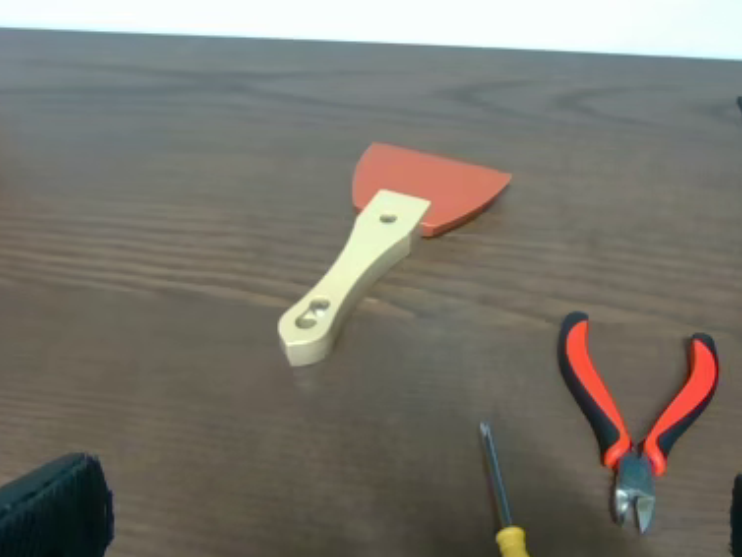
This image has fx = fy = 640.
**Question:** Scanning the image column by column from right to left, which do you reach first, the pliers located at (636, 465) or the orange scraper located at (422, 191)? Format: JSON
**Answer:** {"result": "the pliers"}

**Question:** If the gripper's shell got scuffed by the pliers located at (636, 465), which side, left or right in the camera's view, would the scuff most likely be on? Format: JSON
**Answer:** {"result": "right"}

